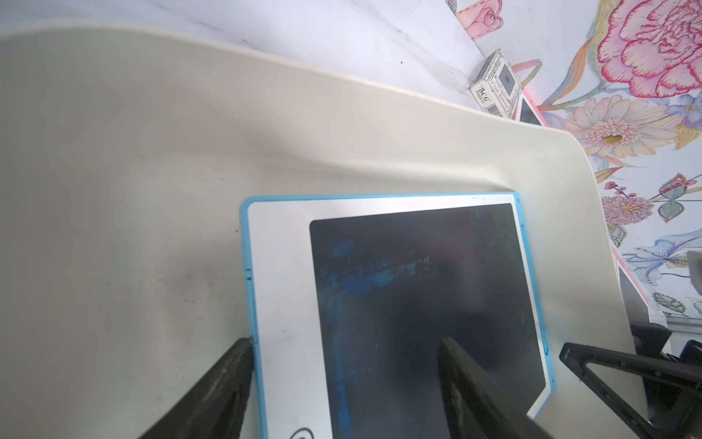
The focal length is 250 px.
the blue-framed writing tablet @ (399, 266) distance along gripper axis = 4.9 centimetres
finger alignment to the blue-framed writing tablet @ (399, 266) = Right: 2.9 centimetres; up: 0.1 centimetres
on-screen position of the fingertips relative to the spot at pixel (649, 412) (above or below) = Above
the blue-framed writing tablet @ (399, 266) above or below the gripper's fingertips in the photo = Above
